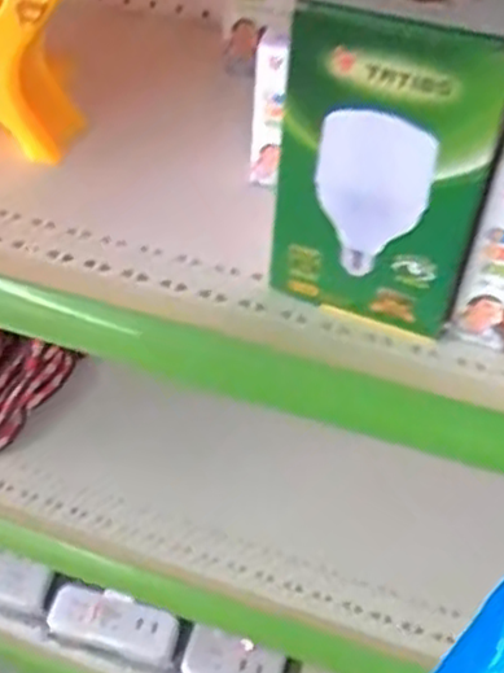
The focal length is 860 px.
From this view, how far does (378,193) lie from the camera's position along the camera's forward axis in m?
0.430

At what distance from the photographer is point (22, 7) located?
538 millimetres

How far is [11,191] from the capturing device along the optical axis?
594mm

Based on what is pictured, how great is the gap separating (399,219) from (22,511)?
473 millimetres

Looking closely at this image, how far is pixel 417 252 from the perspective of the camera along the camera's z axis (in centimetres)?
44.6

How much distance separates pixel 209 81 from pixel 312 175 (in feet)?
0.916

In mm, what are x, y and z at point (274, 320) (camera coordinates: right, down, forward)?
(13, -9, 496)

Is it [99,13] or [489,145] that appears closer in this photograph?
[489,145]

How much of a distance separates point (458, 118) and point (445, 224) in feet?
0.197

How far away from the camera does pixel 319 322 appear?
494mm

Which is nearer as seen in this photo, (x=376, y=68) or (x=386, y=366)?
(x=376, y=68)

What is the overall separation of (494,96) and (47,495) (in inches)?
22.44

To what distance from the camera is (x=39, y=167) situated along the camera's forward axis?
22.90 inches

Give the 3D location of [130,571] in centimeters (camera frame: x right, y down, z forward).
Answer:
(-10.8, 20.8, 75.9)

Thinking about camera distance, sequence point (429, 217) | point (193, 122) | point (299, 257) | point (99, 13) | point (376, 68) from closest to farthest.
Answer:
point (376, 68)
point (429, 217)
point (299, 257)
point (193, 122)
point (99, 13)

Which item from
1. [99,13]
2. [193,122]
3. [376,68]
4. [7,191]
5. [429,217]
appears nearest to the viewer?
[376,68]

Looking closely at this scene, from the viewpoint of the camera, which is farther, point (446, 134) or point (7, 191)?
point (7, 191)

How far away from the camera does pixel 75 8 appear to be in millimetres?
762

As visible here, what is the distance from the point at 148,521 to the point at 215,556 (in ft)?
0.238

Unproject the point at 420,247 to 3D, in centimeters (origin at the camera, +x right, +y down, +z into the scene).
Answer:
(8.5, -4.6, 44.2)

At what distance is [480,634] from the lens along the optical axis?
0.169 meters

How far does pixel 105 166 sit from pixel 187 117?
85 millimetres

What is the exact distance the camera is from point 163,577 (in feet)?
2.461
